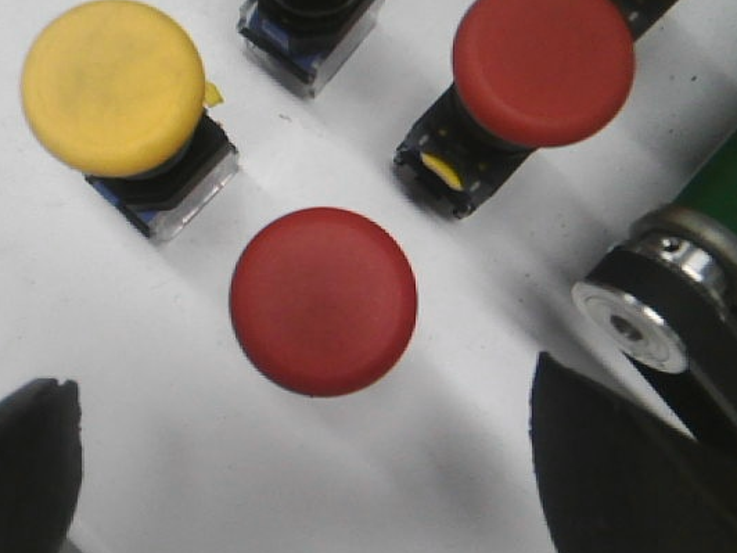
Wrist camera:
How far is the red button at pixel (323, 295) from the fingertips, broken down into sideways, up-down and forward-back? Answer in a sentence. Getting the fingertips onto the red button at pixel (323, 295) requires moving 0.5 cm to the right, 1.8 cm up and 2.9 cm forward.
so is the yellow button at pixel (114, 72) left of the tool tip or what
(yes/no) Yes
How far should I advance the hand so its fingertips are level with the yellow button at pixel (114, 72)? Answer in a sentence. The remaining forward travel before the fingers are even with the yellow button at pixel (114, 72) is 5.0 cm.
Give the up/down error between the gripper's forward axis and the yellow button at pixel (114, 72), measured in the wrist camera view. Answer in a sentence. The gripper's vertical error to the yellow button at pixel (114, 72), expressed in its own frame, is 6.0 cm up.
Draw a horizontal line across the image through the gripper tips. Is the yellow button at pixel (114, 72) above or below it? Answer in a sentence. The yellow button at pixel (114, 72) appears above the gripper tips in the image.
